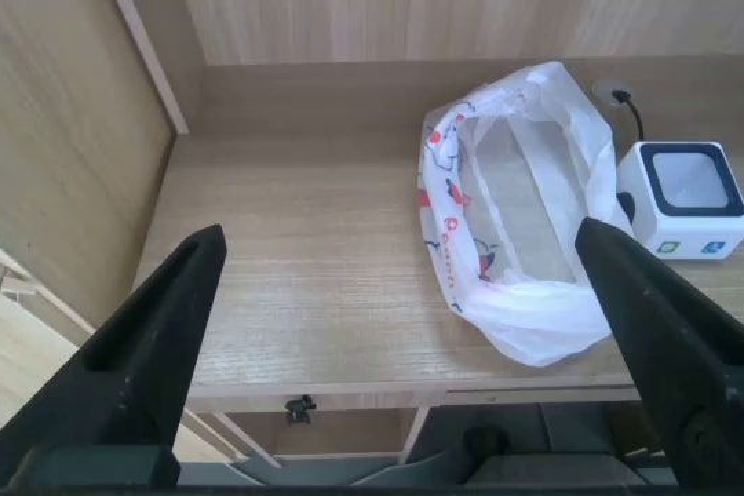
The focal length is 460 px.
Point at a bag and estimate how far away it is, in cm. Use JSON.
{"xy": [517, 174], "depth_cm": 54.3}
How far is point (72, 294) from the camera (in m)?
0.41
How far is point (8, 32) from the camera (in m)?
0.33
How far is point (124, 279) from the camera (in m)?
0.49
